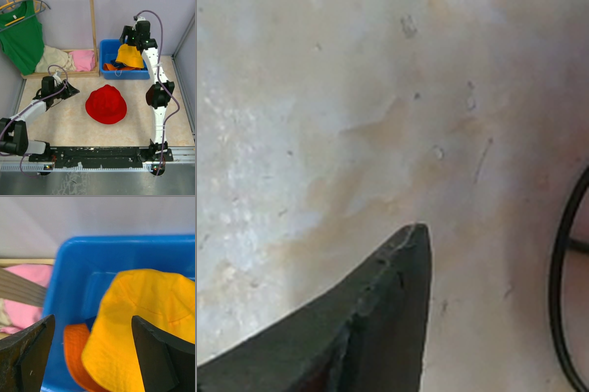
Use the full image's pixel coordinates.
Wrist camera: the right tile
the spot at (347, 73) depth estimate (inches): 10.2
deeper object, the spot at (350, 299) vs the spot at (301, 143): spot at (301, 143)
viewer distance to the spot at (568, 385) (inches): 13.4
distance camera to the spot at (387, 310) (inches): 4.4
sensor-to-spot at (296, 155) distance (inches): 9.9
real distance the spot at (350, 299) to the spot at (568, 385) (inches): 10.1
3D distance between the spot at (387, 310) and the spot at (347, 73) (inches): 6.2
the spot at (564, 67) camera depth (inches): 12.5
